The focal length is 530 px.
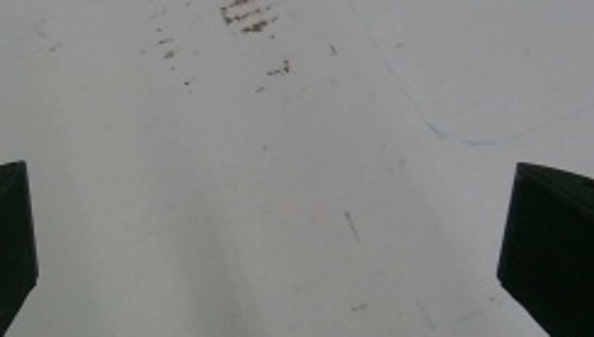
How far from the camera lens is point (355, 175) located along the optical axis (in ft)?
0.916

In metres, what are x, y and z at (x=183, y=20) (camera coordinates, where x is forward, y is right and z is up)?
(0.308, -0.069, 0.089)

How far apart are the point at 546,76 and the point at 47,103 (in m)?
0.282

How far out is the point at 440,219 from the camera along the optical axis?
27.5cm

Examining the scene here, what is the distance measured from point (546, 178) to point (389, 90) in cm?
21.7

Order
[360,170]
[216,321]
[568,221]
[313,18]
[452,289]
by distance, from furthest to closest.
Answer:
[313,18], [360,170], [452,289], [216,321], [568,221]

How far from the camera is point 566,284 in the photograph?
8.9 cm

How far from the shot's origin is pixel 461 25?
1.087ft

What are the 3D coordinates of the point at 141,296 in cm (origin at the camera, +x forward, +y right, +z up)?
(23.8, -7.2, -6.0)

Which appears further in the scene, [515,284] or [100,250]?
[100,250]

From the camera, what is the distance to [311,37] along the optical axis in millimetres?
314

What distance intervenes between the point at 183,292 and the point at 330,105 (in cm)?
12.8

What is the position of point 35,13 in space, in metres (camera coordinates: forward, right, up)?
(0.298, -0.159, 0.095)

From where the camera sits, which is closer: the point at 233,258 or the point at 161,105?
the point at 233,258

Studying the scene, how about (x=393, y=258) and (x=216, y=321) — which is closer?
(x=216, y=321)

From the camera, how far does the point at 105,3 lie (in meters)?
0.307

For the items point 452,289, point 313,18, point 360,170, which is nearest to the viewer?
point 452,289

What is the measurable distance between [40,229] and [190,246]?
0.075 meters

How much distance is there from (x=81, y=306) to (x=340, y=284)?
121mm

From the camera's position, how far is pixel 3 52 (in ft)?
0.931

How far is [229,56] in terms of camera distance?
0.987ft

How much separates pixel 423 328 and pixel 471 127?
4.45 inches

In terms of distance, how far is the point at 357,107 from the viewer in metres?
0.297
